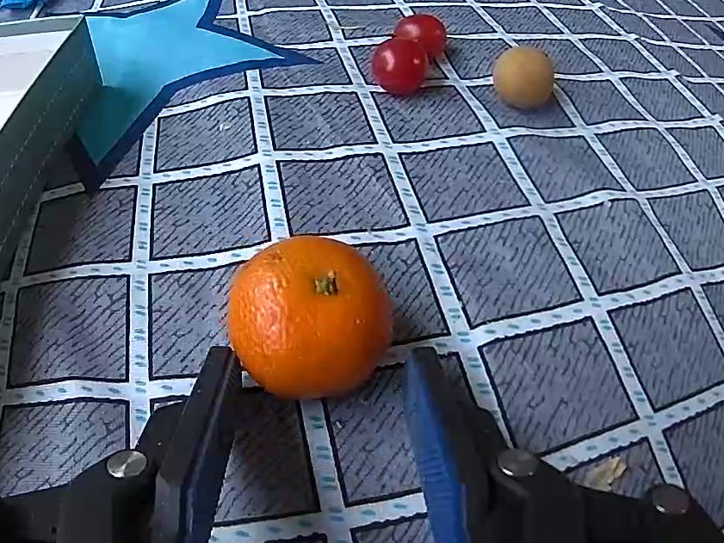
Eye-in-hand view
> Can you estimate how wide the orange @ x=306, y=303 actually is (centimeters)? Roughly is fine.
approx. 4 cm
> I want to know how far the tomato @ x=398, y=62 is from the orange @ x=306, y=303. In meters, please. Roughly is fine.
approx. 0.12 m
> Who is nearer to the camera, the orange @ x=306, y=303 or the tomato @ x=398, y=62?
the orange
